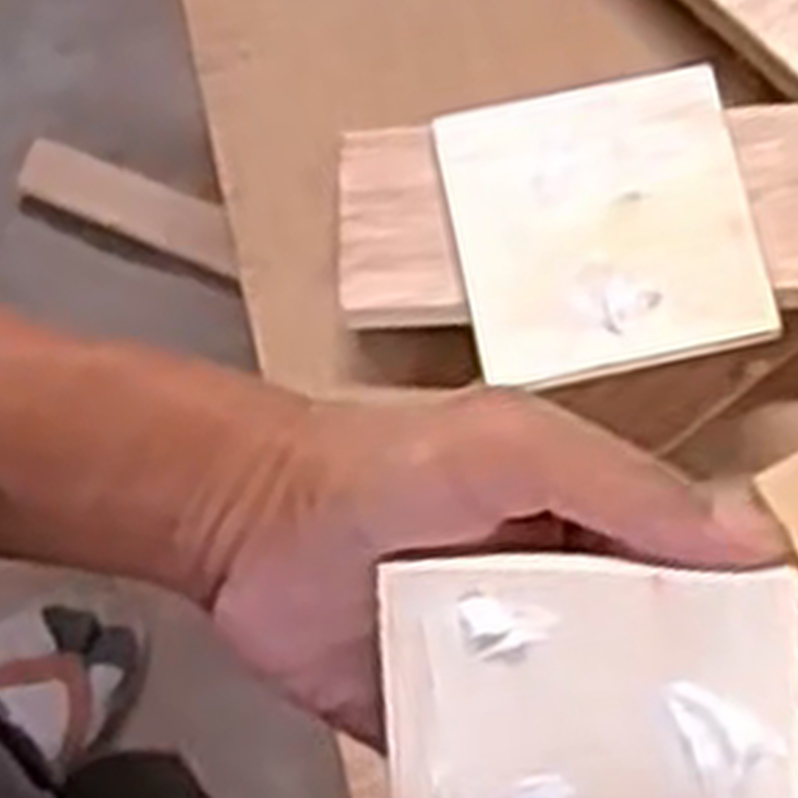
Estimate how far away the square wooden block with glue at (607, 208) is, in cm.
63.5
